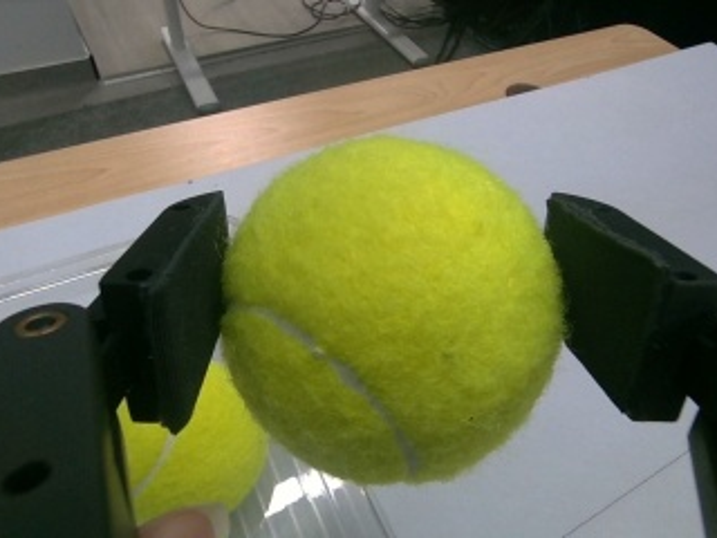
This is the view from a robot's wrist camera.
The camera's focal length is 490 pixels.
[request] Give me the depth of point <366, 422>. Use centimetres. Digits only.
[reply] 8.5
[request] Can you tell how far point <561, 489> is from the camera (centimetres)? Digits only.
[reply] 23.6
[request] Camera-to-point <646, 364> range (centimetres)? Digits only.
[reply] 8.2
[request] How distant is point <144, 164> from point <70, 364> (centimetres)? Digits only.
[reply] 36.6
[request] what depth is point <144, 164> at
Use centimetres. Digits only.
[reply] 39.1
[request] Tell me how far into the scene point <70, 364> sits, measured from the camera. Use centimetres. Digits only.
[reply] 6.5
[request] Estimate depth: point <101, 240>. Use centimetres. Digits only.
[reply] 31.1
